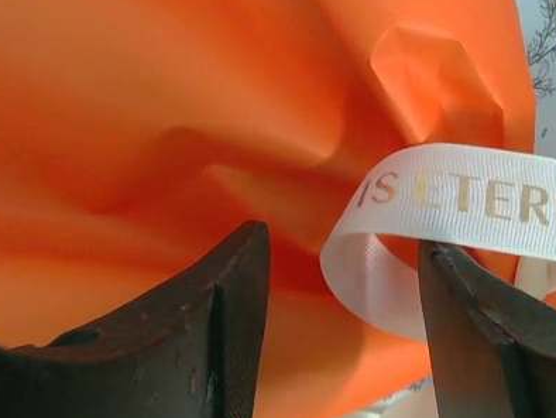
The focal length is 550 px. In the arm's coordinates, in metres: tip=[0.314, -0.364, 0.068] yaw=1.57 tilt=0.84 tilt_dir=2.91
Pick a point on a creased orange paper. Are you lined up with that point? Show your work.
Creased orange paper: pixel (102, 10)
Where the gripper would land if lowered straight down: (342, 236)
Offset right in the image ≈ -0.060 m
Offset up in the image ≈ 0.058 m
Image right, in the arm's axes = (cos(yaw), sin(yaw)) = (cos(1.57), sin(1.57)) = (0.001, 1.000)
Image up, in the arm's axes = (-sin(yaw), cos(yaw)) = (-1.000, 0.001)
Move = offset right × image right + offset up × image up = -0.060 × (0.001, 1.000) + 0.058 × (-1.000, 0.001) = (-0.058, -0.060) m
Target = tip + move = (0.314, -0.364) + (-0.058, -0.060) = (0.256, -0.424) m
Length of the move = √((-0.058)² + (-0.060)²) = 0.083 m
Lined up (within 0.02 m)? 0.083 ≥ 0.02, so no
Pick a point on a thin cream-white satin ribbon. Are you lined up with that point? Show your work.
Thin cream-white satin ribbon: pixel (512, 205)
Where the gripper would land if lowered straight down: (342, 236)
Offset right in the image ≈ 0.035 m
Offset up in the image ≈ 0.011 m
Image right, in the arm's axes = (cos(yaw), sin(yaw)) = (cos(1.57), sin(1.57)) = (0.001, 1.000)
Image up, in the arm's axes = (-sin(yaw), cos(yaw)) = (-1.000, 0.001)
Move = offset right × image right + offset up × image up = 0.035 × (0.001, 1.000) + 0.011 × (-1.000, 0.001) = (-0.011, 0.035) m
Target = tip + move = (0.314, -0.364) + (-0.011, 0.035) = (0.303, -0.329) m
Length of the move = √((-0.011)² + 0.035²) = 0.037 m
Lined up (within 0.02 m)? 0.037 ≥ 0.02, so no
